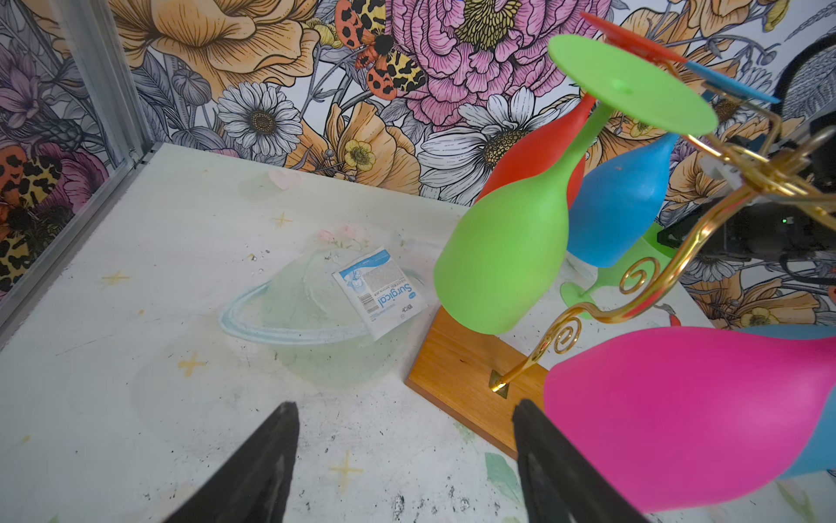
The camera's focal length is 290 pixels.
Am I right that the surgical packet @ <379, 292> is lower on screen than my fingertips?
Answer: no
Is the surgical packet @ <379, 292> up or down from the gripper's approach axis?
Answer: down
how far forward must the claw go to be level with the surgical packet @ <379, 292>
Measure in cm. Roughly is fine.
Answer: 29 cm
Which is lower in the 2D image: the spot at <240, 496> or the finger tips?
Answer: the spot at <240, 496>
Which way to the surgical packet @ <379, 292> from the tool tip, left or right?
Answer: left
